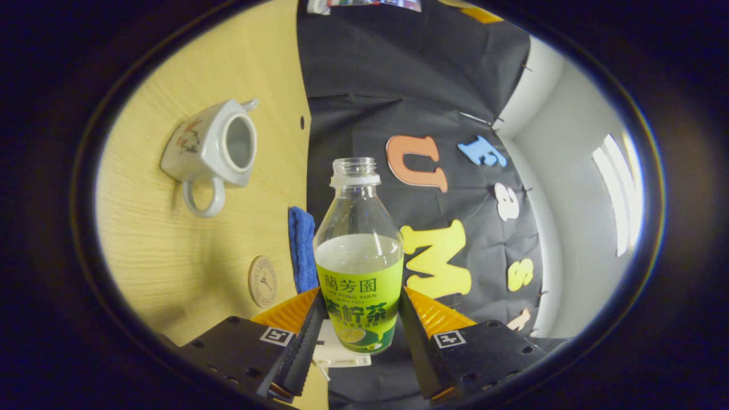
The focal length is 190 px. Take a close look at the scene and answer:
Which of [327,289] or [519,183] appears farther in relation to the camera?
[519,183]

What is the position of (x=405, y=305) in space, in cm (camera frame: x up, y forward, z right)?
(-8.0, 11.5, 2.9)

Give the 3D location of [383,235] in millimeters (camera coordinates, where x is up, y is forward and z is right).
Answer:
(-18, 111, 10)

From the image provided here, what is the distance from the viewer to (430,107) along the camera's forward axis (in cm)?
97.2

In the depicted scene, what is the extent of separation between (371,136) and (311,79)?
1.639 feet

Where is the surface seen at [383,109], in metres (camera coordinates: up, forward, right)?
(0.633, 0.883, 0.098)

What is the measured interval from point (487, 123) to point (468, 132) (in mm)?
416

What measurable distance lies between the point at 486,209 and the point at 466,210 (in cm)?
15.3

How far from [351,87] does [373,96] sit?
0.151 m

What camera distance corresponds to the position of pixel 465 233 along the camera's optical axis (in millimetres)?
712

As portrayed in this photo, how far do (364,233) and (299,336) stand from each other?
0.078 meters

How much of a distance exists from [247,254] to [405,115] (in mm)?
1038

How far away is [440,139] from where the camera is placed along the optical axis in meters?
0.926

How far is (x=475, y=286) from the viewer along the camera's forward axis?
2.043 feet

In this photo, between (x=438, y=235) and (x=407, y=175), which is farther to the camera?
(x=407, y=175)

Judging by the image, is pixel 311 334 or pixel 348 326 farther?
pixel 348 326

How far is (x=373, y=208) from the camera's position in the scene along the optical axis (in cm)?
11.5

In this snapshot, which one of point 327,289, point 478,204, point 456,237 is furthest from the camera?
point 478,204

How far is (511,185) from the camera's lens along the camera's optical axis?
93.5 centimetres

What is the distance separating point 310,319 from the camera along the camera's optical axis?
0.089m

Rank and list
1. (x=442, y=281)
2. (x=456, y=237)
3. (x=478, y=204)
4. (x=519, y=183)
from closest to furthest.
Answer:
1. (x=442, y=281)
2. (x=456, y=237)
3. (x=478, y=204)
4. (x=519, y=183)

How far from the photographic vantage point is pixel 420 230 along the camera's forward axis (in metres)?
0.684

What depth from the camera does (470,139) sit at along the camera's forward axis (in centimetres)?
100.8
